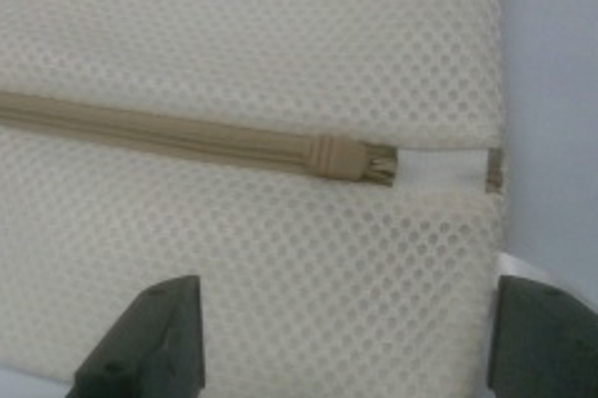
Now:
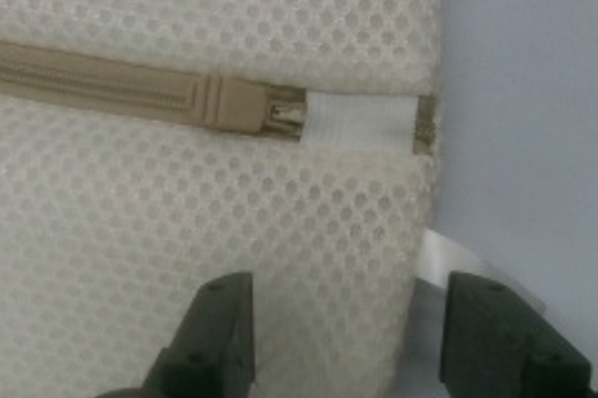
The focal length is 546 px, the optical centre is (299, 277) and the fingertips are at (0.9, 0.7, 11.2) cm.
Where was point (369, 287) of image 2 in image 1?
[455, 295]
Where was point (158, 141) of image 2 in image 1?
[281, 185]
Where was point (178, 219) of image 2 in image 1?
[295, 243]
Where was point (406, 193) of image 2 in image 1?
[482, 222]
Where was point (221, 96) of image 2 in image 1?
[331, 152]
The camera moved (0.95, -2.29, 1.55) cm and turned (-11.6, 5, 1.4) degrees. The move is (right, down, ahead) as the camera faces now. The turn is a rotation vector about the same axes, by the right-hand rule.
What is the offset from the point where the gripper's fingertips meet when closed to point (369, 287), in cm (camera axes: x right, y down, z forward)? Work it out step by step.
In image 1: (455, 295)
Lens distortion: small
Corrected for the turn = (455, 295) rotated by (11.6, -5, -1.4) degrees = (405, 181)
Parallax in y = 181 - 287 = -106 px
Pixels from centre = 181 - 277 = -96 px
Depth = (focal length * move down - pixels from centre * move ahead) / parallax = (546 * (-2.29) - (-96) * 1.55) / (-106) = (-1250.34 - (-148.8)) / (-106) = -1101.54 / (-106) = 10.4 cm
Right of the camera = (x - centre x) * depth / focal length = (369 - 299) * 10.4 / 546 = 1.3 cm
Down from the camera = (y - centre y) * depth / focal length = (287 - 277) * 10.4 / 546 = 0.2 cm
From the fingertips = (right, down, depth) - fingertips = (1.3, 0.2, 10.4) - (0.9, 0.7, 11.2) = (0.4, -0.5, -0.8) cm
Between the fingers? yes
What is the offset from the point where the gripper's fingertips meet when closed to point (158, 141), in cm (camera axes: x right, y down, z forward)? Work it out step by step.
In image 1: (281, 185)
Lens distortion: small
Corrected for the turn = (281, 185) rotated by (11.6, -5, -1.4) degrees = (227, 66)
Parallax in y = 66 - 141 = -75 px
Pixels from centre = 66 - 277 = -211 px
Depth = (focal length * move down - pixels from centre * move ahead) / parallax = (546 * (-2.29) - (-211) * 1.55) / (-75) = (-1250.34 - (-327.05)) / (-75) = -923.29 / (-75) = 12.3 cm
Right of the camera = (x - centre x) * depth / focal length = (158 - 299) * 12.3 / 546 = -3.2 cm
Down from the camera = (y - centre y) * depth / focal length = (141 - 277) * 12.3 / 546 = -3.1 cm
From the fingertips = (right, down, depth) - fingertips = (-3.2, -3.1, 12.3) - (0.9, 0.7, 11.2) = (-4.1, -3.8, 1.1) cm
Between the fingers? no
